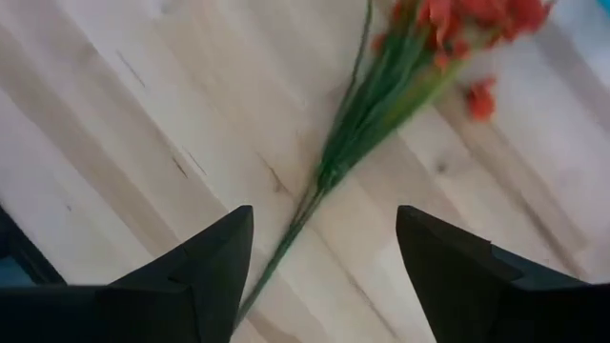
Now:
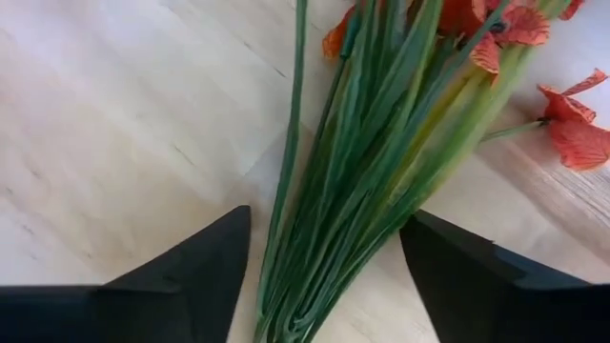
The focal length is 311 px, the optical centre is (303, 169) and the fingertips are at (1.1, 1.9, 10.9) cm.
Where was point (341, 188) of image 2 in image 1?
[371, 110]
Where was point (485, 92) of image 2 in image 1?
[442, 76]
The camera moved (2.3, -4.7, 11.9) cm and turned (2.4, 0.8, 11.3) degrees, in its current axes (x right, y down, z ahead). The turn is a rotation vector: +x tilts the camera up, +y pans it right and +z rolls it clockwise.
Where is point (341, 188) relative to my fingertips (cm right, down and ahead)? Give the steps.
In image 1: (371, 110)
Lens distortion: small
With the camera's turn undone = (371, 110) rotated by (-2.4, -0.8, -11.3) degrees = (355, 112)
Shift in y = 112 - 188 = -76 px
Pixels from centre = 112 - 169 = -57 px
Depth = (focal length * move down - pixels from centre * move ahead) / shift = (311 * (-4.7) - (-57) * 11.9) / (-76) = (-1461.7 - (-678.3)) / (-76) = -783.4 / (-76) = 10.3 cm
Right of the camera = (x - centre x) * depth / focal length = (341 - 303) * 10.3 / 311 = 1.3 cm
Down from the camera = (y - centre y) * depth / focal length = (188 - 169) * 10.3 / 311 = 0.6 cm
Offset = (right, down, depth) - fingertips = (1.3, 0.6, 10.3) - (1.1, 1.9, 10.9) = (0.2, -1.3, -0.6) cm
Would the fingertips close on that exact spot? maybe
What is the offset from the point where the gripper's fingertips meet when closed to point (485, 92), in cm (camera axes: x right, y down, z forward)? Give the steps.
In image 1: (442, 76)
Lens distortion: small
With the camera's turn undone = (442, 76) rotated by (-2.4, -0.8, -11.3) degrees = (416, 66)
Shift in x = 416 - 485 = -69 px
Pixels from centre = 416 - 303 = 113 px
Depth = (focal length * move right - pixels from centre * move ahead) / shift = (311 * 2.3 - 113 * 11.9) / (-69) = (715.3 - 1344.7) / (-69) = -629.4 / (-69) = 9.1 cm
Right of the camera = (x - centre x) * depth / focal length = (485 - 303) * 9.1 / 311 = 5.3 cm
Down from the camera = (y - centre y) * depth / focal length = (92 - 169) * 9.1 / 311 = -2.3 cm
Offset = (right, down, depth) - fingertips = (5.3, -2.3, 9.1) - (1.1, 1.9, 10.9) = (4.2, -4.2, -1.8) cm
Would the fingertips close on that exact spot? no
